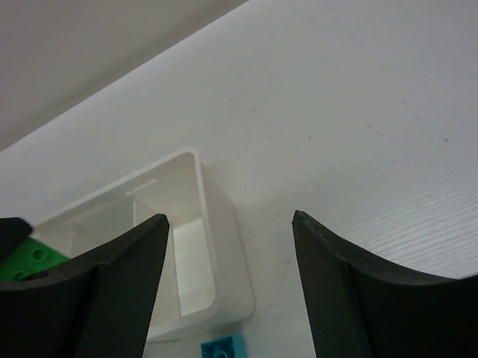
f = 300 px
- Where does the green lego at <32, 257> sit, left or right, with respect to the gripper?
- left
